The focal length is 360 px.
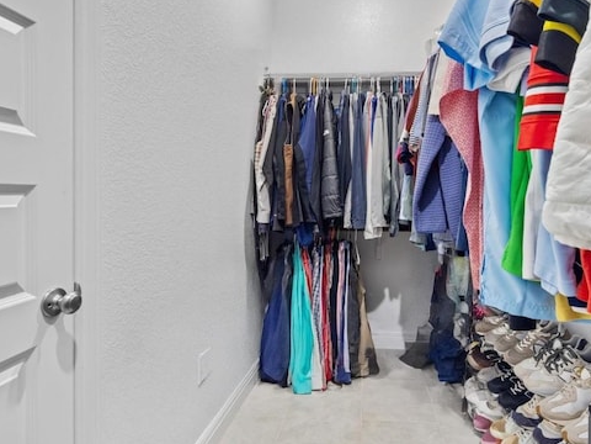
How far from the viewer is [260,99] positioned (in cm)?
215

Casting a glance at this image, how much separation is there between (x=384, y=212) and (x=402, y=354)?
1.05 m

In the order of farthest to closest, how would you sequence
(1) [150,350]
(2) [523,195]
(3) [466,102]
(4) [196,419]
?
(4) [196,419]
(1) [150,350]
(3) [466,102]
(2) [523,195]

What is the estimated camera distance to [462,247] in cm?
112

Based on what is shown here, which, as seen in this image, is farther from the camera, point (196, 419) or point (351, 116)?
point (351, 116)

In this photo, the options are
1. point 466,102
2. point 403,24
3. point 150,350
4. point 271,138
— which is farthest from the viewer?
point 403,24

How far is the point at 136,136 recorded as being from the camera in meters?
1.04

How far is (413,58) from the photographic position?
244cm

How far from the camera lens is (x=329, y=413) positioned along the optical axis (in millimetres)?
1806

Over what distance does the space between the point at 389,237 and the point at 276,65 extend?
1462 mm

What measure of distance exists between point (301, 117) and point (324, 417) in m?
1.58

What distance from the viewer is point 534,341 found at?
142cm

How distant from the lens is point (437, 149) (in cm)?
113

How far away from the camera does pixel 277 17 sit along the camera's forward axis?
255cm

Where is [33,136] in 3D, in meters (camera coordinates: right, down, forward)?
(-0.50, -0.17, 0.76)

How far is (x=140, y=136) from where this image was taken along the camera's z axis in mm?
1067

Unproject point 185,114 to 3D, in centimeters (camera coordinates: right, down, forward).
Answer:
(-38, -38, 130)

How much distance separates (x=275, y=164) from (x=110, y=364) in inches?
50.6

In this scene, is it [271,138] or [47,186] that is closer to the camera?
[47,186]

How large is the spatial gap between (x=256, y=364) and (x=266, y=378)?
94mm

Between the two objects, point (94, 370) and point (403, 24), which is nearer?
point (94, 370)

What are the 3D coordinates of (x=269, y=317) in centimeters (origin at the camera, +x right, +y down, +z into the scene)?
(-14, 55, 217)

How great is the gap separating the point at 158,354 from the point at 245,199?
94cm
